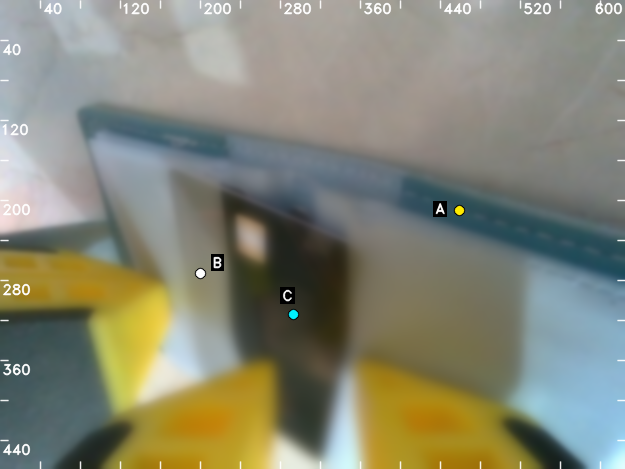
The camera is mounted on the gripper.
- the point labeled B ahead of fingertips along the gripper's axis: 2.5 centimetres
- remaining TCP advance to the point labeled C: 0.8 centimetres
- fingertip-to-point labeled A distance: 5.4 centimetres
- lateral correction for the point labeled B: Left
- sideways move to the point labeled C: 0.5 centimetres left
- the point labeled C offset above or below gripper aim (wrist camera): 1.4 centimetres up
